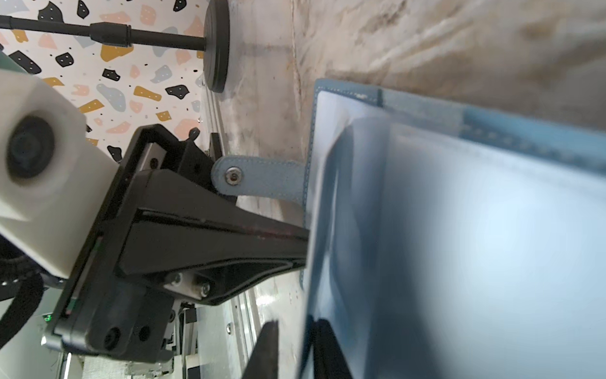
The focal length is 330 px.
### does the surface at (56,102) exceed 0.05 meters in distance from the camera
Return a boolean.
true

